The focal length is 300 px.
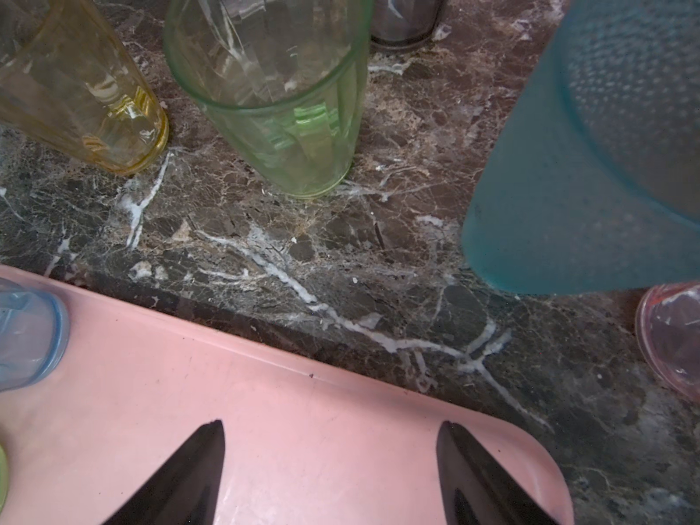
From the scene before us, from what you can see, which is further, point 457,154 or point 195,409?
point 457,154

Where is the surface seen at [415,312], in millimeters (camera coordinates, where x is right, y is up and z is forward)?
(37, -28, 175)

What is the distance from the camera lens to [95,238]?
0.651 feet

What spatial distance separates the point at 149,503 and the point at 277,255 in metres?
0.139

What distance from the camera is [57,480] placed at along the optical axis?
160 mm

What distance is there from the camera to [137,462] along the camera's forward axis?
0.160 meters

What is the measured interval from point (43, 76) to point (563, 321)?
285 mm

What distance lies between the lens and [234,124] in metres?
0.112

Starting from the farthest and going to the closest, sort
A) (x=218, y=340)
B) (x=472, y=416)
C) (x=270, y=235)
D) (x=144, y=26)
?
(x=144, y=26)
(x=270, y=235)
(x=218, y=340)
(x=472, y=416)

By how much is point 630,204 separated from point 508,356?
0.118 m

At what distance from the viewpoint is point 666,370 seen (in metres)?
0.152

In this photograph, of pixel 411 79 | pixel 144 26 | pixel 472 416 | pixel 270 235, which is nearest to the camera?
pixel 472 416

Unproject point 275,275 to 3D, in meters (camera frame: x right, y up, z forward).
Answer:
(-0.048, -0.008, 0.184)

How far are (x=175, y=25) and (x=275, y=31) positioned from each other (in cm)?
5.5

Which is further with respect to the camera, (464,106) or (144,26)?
(144,26)

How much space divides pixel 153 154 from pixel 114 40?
0.063m

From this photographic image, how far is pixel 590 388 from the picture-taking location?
161mm

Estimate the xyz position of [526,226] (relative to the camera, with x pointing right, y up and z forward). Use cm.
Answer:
(5.7, 1.1, 10.2)

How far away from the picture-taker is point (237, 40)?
14.8 centimetres

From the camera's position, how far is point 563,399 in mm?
161

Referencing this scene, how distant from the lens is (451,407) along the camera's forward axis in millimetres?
149

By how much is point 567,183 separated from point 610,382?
13.9cm
